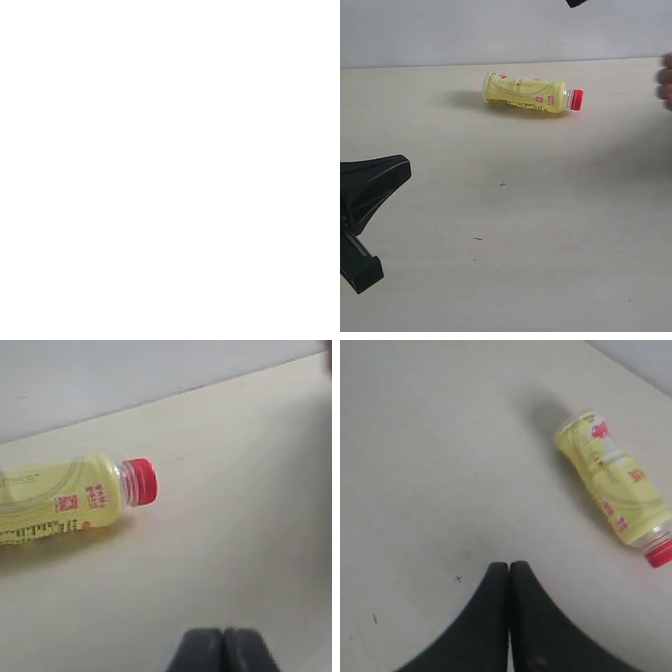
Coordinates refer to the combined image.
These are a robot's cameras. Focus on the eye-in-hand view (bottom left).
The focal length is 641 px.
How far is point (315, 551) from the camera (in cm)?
53.5
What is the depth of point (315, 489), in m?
0.626
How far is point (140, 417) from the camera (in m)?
0.759
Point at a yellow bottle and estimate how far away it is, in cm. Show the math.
Pixel: (9, 506)
Endpoints: (19, 468), (33, 540)
Apparent size = sqrt((33 - 19)^2 + (540 - 468)^2) = 73 px
Physical size ≈ 5.6 cm
Distance = focal length * physical size / apparent size = 641 * 5.6 / 73 = 49.2 cm
